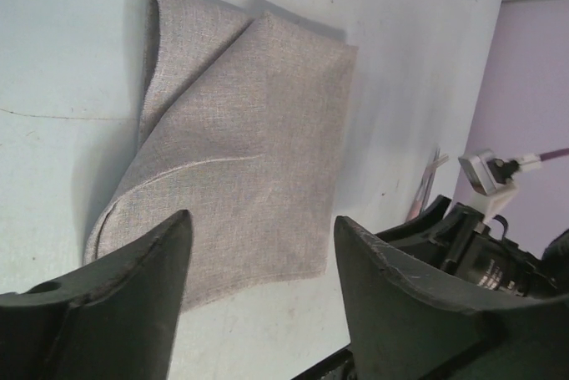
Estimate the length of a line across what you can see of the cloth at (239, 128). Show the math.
Actual size ≈ 26.1 cm
Edge pixels: (192, 308), (270, 14)
Apparent size = √((270 - 192)² + (308 - 14)²) = 304 px
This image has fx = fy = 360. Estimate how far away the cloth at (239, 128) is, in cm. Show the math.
Distance = focal length · actual size / apparent size = 360 · 26.1 / 304 = 30.9 cm
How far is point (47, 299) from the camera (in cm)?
6.1
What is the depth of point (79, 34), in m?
0.204
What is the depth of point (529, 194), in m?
0.752
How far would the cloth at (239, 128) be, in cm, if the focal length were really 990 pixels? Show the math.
Distance = focal length · actual size / apparent size = 990 · 26.1 / 304 = 85.0 cm
